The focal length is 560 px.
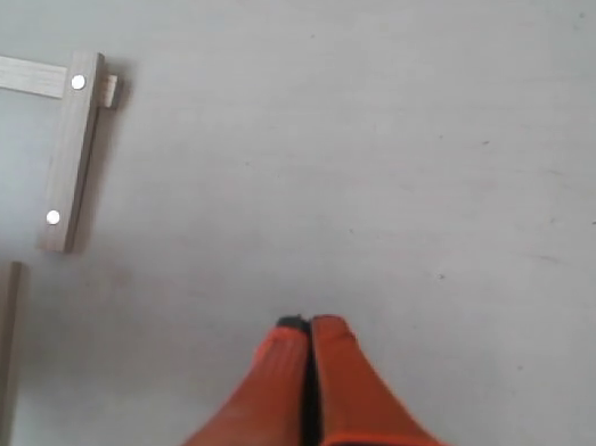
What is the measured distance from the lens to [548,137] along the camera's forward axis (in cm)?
26.7

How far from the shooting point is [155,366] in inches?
11.55

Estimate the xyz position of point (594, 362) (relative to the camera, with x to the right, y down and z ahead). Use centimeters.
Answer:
(13.3, 6.2, 25.1)

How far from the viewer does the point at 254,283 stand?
0.946 ft

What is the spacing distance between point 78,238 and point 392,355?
178mm

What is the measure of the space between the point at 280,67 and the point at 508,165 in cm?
12.8

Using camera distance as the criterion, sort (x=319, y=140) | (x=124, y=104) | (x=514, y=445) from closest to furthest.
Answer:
(x=514, y=445)
(x=319, y=140)
(x=124, y=104)

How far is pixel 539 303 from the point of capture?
0.849 ft

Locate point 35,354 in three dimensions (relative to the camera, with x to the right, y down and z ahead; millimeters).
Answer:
(-139, 70, 307)

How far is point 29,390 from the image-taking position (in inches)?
12.01

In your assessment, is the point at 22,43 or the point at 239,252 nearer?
the point at 239,252

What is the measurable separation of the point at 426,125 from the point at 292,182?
0.074 meters

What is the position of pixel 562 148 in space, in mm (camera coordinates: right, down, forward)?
(126, -36, 265)

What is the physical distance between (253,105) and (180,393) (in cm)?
15.4

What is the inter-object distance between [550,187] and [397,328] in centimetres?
9.9

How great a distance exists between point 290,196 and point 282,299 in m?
0.053

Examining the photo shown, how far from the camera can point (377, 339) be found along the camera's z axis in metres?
0.272

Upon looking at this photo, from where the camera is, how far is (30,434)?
30.2cm

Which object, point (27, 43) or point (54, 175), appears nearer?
point (54, 175)

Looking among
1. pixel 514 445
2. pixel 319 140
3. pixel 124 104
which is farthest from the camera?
pixel 124 104

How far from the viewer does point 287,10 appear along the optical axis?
304mm

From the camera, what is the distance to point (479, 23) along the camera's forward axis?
28.1 centimetres
